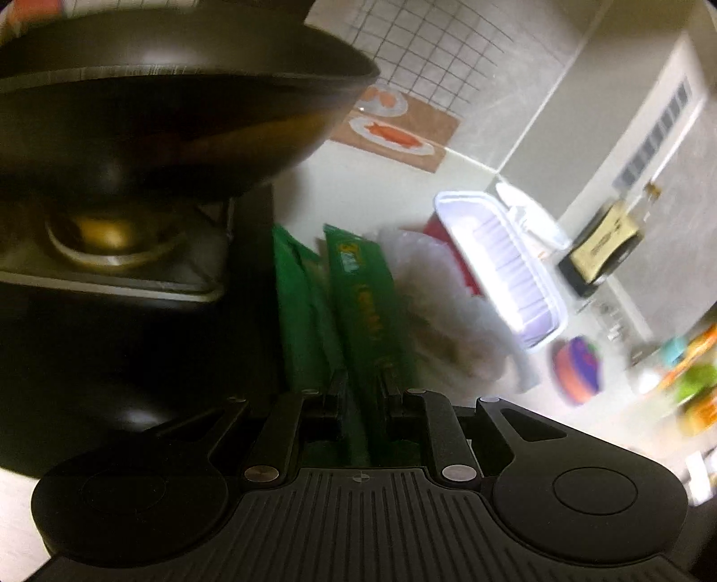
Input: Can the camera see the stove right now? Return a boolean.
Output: true
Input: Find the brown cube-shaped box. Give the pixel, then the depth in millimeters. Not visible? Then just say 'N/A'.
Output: N/A
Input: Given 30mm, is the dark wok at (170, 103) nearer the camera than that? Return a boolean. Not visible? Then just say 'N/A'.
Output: false
